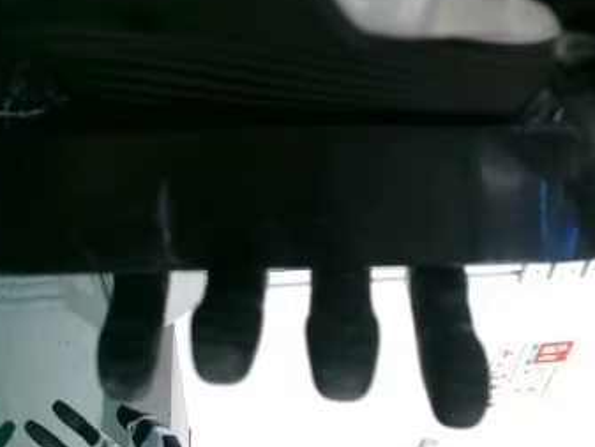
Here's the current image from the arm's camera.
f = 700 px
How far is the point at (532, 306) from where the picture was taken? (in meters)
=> About 1.076 meters
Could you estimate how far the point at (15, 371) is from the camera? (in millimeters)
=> About 398 millimeters
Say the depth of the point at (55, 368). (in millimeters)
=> About 489 millimeters
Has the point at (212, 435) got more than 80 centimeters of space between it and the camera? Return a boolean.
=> True
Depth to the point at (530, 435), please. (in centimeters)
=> About 132.5 centimeters
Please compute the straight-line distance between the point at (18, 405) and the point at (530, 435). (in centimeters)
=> About 117.5 centimeters
